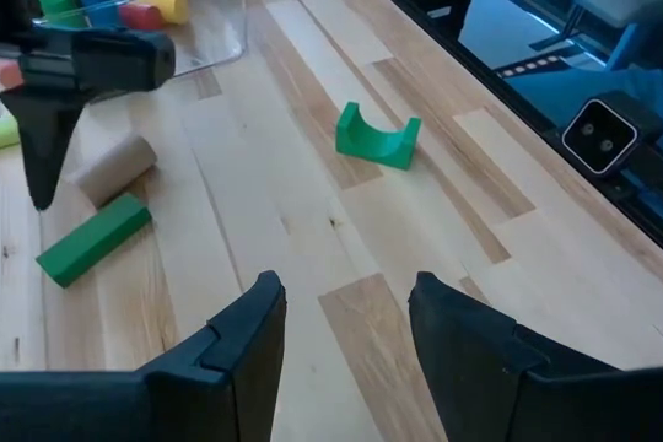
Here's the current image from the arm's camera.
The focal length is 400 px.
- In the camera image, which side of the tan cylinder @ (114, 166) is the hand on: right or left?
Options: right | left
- right
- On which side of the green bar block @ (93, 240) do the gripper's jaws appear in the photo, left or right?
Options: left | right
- right
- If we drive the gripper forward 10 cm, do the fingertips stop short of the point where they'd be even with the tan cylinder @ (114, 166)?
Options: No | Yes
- Yes
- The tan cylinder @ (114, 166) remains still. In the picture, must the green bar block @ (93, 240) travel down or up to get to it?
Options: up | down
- up
